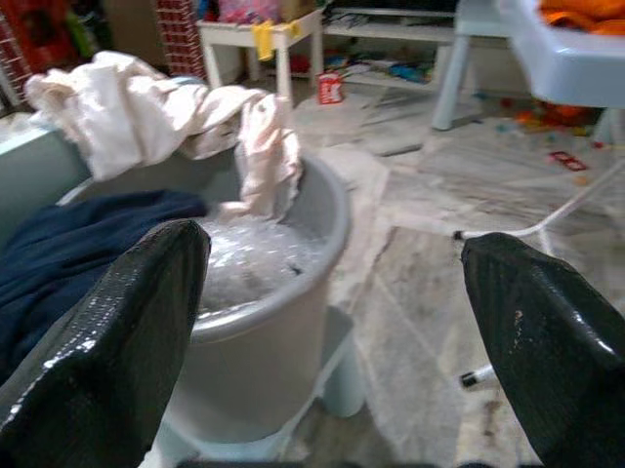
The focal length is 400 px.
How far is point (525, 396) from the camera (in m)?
0.075
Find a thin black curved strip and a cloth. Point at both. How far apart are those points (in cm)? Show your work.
Thin black curved strip: at (552, 335), depth ≈ 6.6 cm
Cloth: at (127, 116), depth ≈ 44.3 cm
Difference across the image ≈ 28.6 cm
Depth difference = 44.3 − 6.6 = 37.7 cm
Distance = √(difference across the image² + depth difference²) = √(28.6² + 37.7²) = 47.3 cm
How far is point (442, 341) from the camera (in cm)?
92.9
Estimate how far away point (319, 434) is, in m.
0.791
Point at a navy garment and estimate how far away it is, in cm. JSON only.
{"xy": [63, 248], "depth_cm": 32.8}
